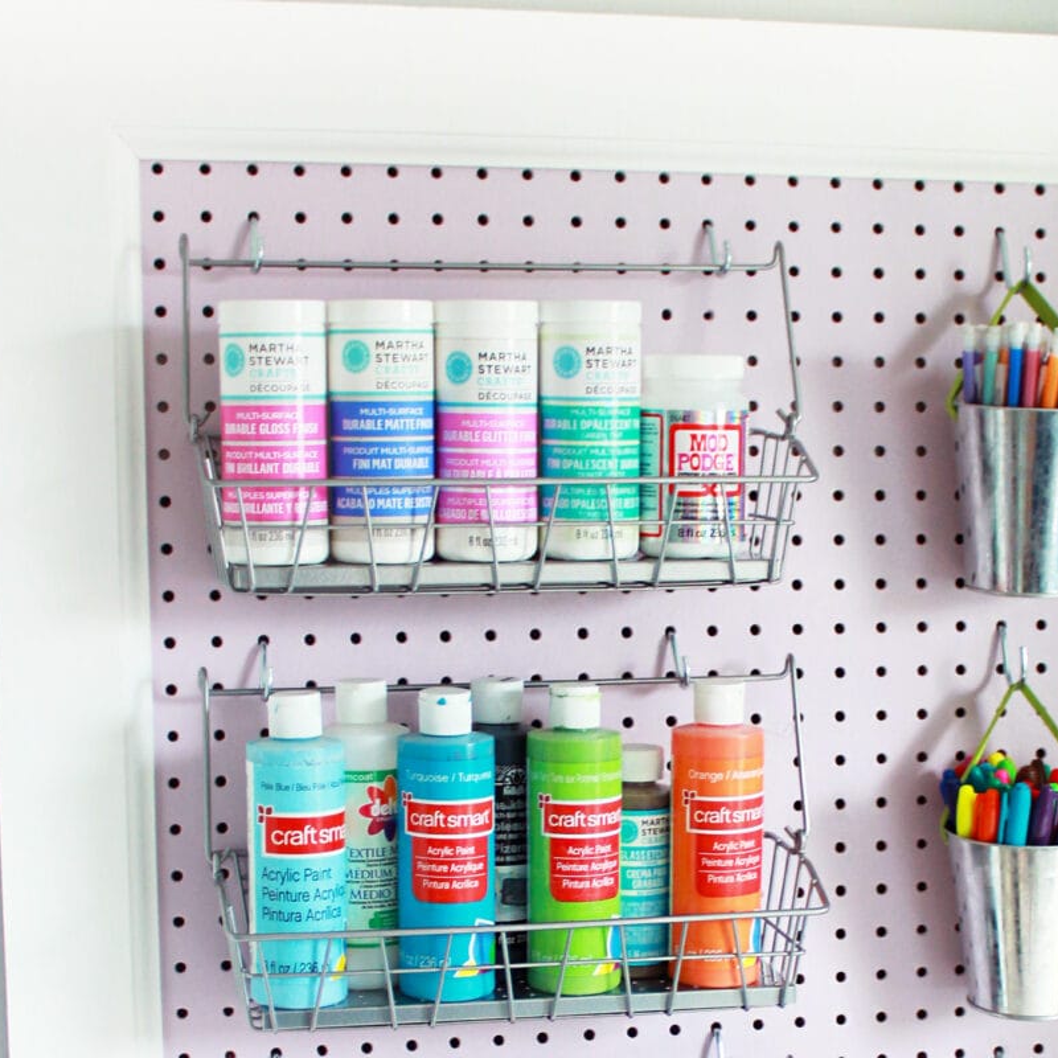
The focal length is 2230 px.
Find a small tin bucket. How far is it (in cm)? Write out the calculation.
Pixel: (1034, 495)
Edge pixels: (1024, 594), (1042, 407)
Apparent size = √((1042 − 1024)² + (594 − 407)²) = 188 px
Real size ≈ 10.2 cm
Depth = focal length × real size ÷ apparent size = 2230 × 10.2 ÷ 188 = 121.0 cm
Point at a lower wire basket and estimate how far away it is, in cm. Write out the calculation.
Pixel: (508, 975)
Edge pixels: (237, 979), (799, 946)
Apparent size = √((799 − 237)² + (979 − 946)²) = 563 px
Real size ≈ 29.8 cm
Depth = focal length × real size ÷ apparent size = 2230 × 29.8 ÷ 563 = 118.0 cm
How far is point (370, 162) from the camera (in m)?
1.231
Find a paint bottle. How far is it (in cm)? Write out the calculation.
Pixel: (294, 856)
Edge pixels: (294, 691), (298, 1008)
Apparent size = √((298 − 294)² + (1008 − 691)²) = 317 px
Real size ≈ 16.2 cm
Depth = focal length × real size ÷ apparent size = 2230 × 16.2 ÷ 317 = 114.0 cm
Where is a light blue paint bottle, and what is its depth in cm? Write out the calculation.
Pixel: (447, 849)
Edge pixels: (443, 687), (447, 1001)
Apparent size = √((447 − 443)² + (1001 − 687)²) = 314 px
Real size ≈ 16.2 cm
Depth = focal length × real size ÷ apparent size = 2230 × 16.2 ÷ 314 = 115.1 cm
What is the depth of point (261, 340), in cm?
111.8
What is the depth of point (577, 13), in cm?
125.6
